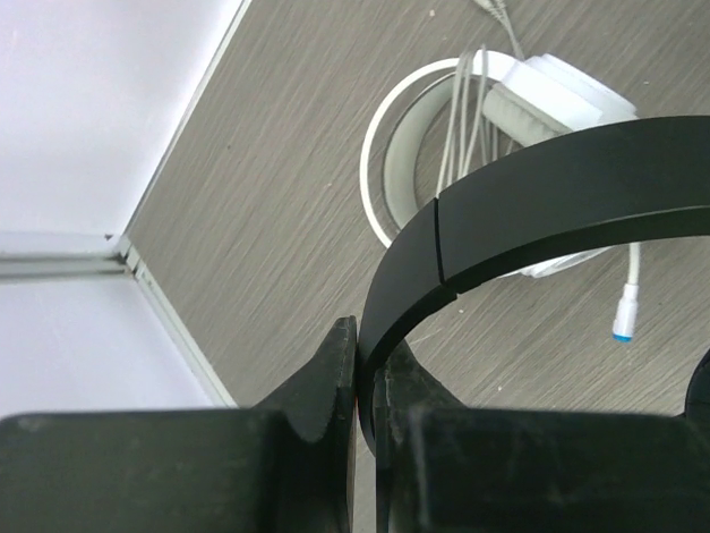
distance camera to the spot at column 253, row 107	563 millimetres
viewer distance to the spot at column 418, row 107	403 millimetres
the spot at column 548, row 202 camera depth	78 millimetres
